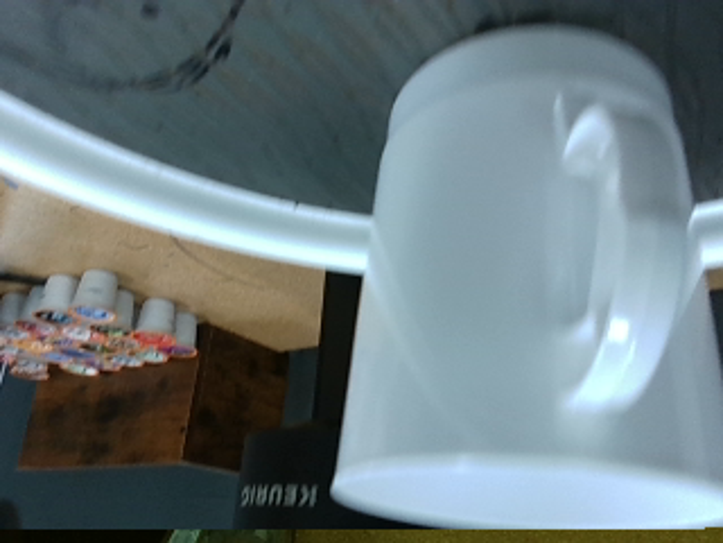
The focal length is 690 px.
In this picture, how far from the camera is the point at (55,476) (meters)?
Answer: Roughly 1.129 meters
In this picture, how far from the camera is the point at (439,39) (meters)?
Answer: Roughly 0.142 meters
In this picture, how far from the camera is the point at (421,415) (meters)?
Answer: Roughly 0.107 meters
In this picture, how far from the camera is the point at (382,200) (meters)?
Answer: Roughly 0.143 meters
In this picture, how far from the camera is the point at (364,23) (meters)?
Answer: Roughly 0.139 meters
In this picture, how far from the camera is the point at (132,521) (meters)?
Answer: Roughly 1.005 meters
